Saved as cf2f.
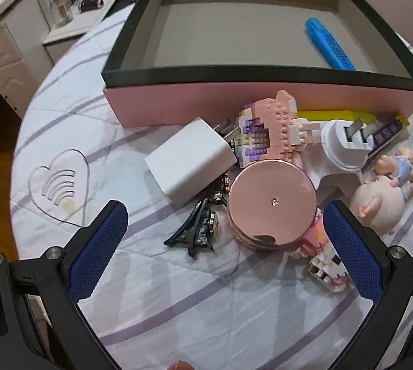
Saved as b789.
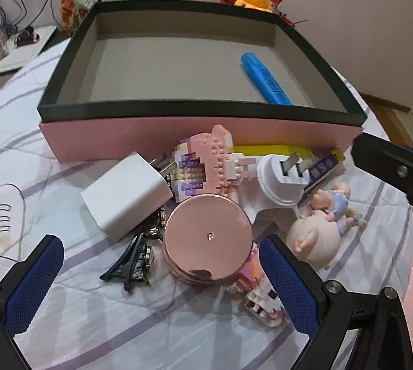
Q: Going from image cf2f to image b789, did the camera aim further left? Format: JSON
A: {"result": "no"}
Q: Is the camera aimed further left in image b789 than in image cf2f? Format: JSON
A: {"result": "no"}
